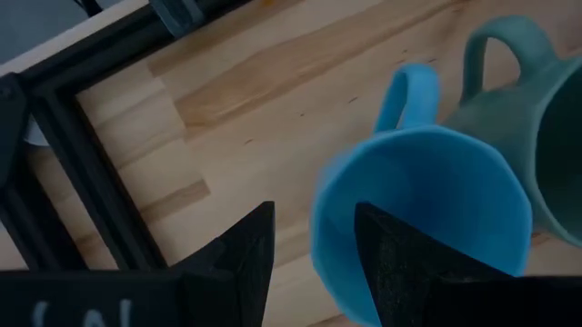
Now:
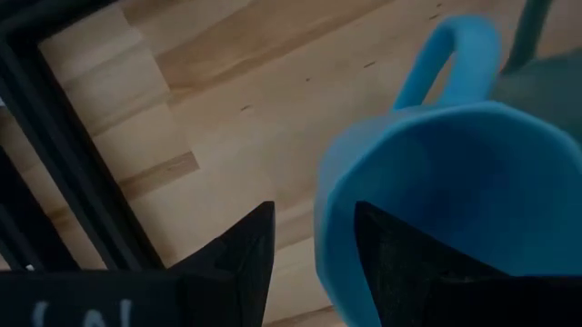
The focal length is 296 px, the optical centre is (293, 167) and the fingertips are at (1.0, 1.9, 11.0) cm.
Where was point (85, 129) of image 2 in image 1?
[112, 164]
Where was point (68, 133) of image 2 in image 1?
[99, 166]
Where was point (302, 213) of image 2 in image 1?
[300, 231]
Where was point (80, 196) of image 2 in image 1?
[107, 221]
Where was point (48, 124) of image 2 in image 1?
[83, 160]
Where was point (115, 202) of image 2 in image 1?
[136, 226]
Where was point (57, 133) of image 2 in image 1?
[91, 167]
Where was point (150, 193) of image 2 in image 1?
[167, 217]
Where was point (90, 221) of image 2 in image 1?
[115, 242]
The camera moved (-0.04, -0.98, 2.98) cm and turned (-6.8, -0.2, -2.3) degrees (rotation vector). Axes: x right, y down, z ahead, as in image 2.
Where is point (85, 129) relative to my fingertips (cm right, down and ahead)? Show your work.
Match in image 1: (112, 164)
Lens distortion: small
With the camera's turn undone = (112, 164) rotated by (6.8, 0.2, 2.3) degrees = (113, 121)
Parallax in x = 113 - 85 = 28 px
Pixels from centre = 113 - 293 = -180 px
Depth = (focal length * move right - pixels from centre * move ahead) / parallax = (296 * (-0.04) - (-180) * 2.98) / 28 = (-11.84 - (-536.4)) / 28 = 524.56 / 28 = 18.7 cm
Right of the camera ~ -13.4 cm
Down from the camera ~ -2.4 cm
Offset = (right, down, depth) - fingertips = (-13.4, -2.4, 18.7) - (1.0, 1.9, 11.0) = (-14.4, -4.3, 7.7) cm
Would the fingertips close on that exact spot? no
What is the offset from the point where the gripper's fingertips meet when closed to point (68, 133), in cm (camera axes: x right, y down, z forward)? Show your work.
Match in image 1: (99, 166)
Lens distortion: small
With the camera's turn undone = (99, 166) rotated by (6.8, 0.2, 2.3) degrees = (100, 123)
Parallax in x = 100 - 68 = 32 px
Pixels from centre = 100 - 293 = -193 px
Depth = (focal length * move right - pixels from centre * move ahead) / parallax = (296 * (-0.04) - (-193) * 2.98) / 32 = (-11.84 - (-575.14)) / 32 = 563.3 / 32 = 17.6 cm
Right of the camera ~ -13.6 cm
Down from the camera ~ -2.1 cm
Offset = (right, down, depth) - fingertips = (-13.6, -2.1, 17.6) - (1.0, 1.9, 11.0) = (-14.6, -4.0, 6.6) cm
Would the fingertips close on that exact spot? no
